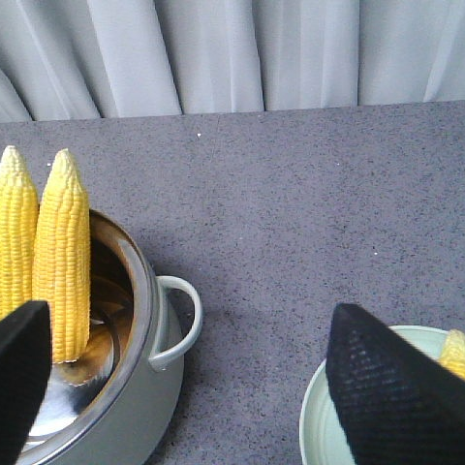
<question>Swinging the camera to the left, is the corn lost from view earlier or later than the middle of the current shot?</question>
<answer>later</answer>
<question>Is the green plate at pixel (323, 436)'s pixel x-coordinate greater than half the image width?</question>
<answer>yes</answer>
<question>If the corn were slid straight up to the top edge of the photo, would it still be in the right half?</question>
<answer>no</answer>
